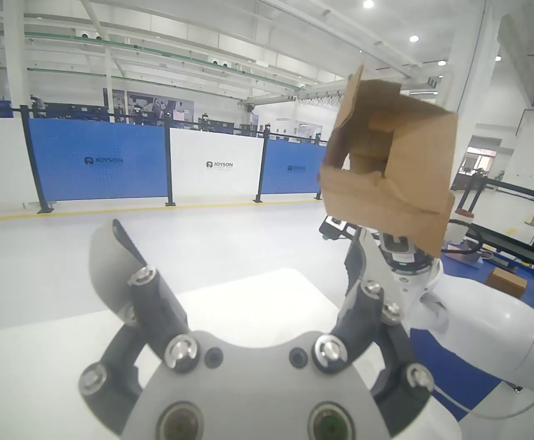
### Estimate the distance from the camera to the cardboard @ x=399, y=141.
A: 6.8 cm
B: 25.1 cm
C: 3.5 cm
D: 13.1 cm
D: 13.1 cm

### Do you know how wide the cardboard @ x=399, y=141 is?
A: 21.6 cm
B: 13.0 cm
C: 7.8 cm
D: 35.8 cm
C: 7.8 cm

